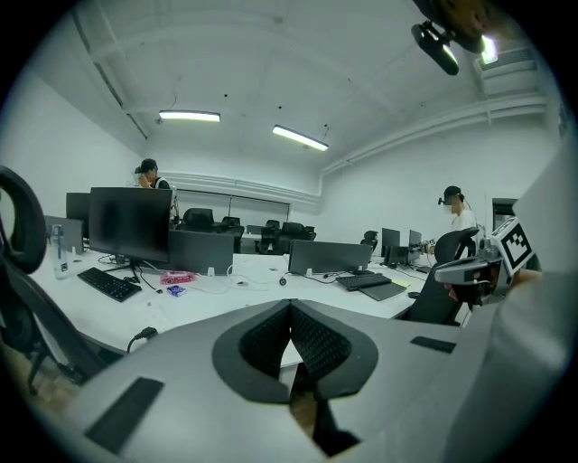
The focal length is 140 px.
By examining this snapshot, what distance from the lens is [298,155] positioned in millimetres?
3648

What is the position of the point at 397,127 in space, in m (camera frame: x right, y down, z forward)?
(2.172, -2.107, 1.870)

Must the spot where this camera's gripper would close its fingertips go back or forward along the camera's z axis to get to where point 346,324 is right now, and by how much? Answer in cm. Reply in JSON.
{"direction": "back", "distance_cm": 4.7}

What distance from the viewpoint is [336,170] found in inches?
143.39

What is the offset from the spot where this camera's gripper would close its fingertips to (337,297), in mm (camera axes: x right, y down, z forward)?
(245, 282, 542)

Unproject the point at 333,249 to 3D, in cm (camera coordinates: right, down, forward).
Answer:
(34.6, 11.9, 101.5)

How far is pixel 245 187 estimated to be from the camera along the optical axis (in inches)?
129.37

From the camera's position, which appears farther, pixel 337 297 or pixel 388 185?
pixel 388 185

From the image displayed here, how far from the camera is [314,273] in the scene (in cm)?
98.1

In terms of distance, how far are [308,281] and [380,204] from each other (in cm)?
245.1

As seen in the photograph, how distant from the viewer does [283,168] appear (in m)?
3.569

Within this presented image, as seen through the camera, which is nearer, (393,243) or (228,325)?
(228,325)

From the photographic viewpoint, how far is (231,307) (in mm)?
484

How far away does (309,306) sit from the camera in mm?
96

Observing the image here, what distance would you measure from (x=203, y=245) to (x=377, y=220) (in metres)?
2.850

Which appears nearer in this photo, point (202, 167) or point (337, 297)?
point (337, 297)

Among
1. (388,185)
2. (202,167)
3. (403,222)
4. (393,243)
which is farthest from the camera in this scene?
(202,167)

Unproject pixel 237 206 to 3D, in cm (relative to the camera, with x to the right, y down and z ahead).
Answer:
(-147.0, -78.4, 378.5)

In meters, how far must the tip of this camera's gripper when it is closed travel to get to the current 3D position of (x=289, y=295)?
0.601

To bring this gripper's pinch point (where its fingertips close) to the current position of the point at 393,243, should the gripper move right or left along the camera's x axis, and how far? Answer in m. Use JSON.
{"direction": "right", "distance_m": 1.432}

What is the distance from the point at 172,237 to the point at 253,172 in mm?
3149

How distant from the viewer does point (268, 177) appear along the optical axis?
3475mm

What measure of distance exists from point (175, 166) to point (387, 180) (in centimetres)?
481.0

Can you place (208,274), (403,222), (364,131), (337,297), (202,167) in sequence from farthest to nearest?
1. (202,167)
2. (364,131)
3. (403,222)
4. (208,274)
5. (337,297)

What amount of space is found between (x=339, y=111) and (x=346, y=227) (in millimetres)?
2543

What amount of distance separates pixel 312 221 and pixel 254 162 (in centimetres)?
251.4

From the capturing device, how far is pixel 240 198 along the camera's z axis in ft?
12.412
